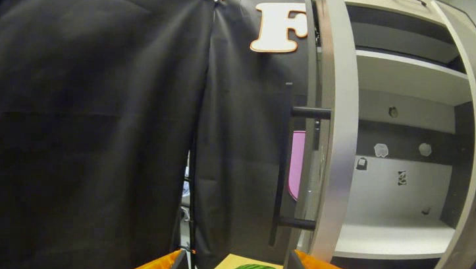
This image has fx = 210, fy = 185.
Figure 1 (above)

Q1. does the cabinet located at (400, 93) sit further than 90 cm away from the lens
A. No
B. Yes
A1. A

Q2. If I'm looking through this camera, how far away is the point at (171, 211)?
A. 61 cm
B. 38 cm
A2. A

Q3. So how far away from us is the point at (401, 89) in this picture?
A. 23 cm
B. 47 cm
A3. B

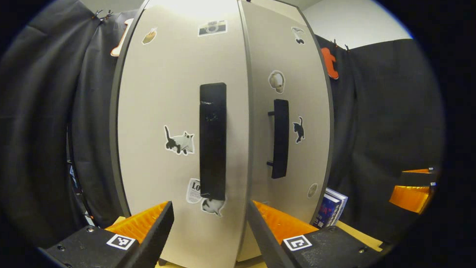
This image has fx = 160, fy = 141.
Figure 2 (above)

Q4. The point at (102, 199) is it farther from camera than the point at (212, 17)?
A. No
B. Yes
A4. B

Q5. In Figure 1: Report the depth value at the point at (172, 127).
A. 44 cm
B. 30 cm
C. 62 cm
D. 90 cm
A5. C

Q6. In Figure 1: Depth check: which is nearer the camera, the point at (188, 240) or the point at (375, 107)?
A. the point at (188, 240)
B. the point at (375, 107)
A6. B

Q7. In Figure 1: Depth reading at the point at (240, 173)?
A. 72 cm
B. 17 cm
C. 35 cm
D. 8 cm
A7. A

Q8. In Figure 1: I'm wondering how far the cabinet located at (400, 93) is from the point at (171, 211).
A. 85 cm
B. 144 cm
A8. A

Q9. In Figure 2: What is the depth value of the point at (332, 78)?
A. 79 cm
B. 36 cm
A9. A

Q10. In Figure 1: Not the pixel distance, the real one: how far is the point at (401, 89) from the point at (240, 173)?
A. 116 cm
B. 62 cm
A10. B

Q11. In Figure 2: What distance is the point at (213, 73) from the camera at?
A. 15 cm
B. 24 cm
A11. A

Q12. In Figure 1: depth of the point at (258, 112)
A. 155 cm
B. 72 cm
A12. B

